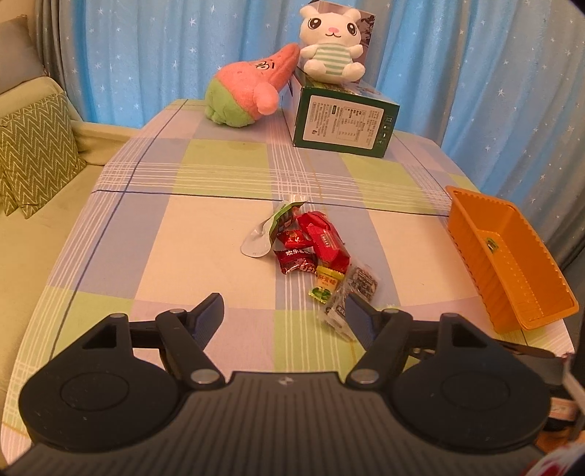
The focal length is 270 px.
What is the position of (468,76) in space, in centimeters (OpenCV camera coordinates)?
(59.0, -50.0, 62.6)

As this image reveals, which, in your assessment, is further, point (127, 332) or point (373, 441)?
point (127, 332)

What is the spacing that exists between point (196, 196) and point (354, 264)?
236mm

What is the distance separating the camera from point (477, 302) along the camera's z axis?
1.019 ft

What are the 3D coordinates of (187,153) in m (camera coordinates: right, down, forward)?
(-0.175, -0.140, 0.455)

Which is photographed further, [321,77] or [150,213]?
[321,77]

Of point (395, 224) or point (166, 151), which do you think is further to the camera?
point (166, 151)

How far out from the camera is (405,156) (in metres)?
0.606

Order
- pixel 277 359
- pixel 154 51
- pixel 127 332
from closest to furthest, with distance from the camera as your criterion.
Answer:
pixel 127 332 < pixel 277 359 < pixel 154 51

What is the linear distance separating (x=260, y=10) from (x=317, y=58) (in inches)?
17.44

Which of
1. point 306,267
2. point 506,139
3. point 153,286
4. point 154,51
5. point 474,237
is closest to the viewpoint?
point 153,286

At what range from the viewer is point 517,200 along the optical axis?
85.3cm

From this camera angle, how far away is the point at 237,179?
0.417 meters

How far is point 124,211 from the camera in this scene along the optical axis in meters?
0.332

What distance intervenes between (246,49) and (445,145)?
76.5 cm

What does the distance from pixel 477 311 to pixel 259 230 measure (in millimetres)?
323

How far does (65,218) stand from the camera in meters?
0.724

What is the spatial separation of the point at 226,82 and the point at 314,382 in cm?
57.2

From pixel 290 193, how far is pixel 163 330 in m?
0.349

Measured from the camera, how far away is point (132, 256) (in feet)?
0.936

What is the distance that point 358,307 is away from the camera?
0.114 meters

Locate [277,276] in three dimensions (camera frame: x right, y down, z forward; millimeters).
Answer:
(-9, 50, 302)

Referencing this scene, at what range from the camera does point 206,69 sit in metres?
0.778
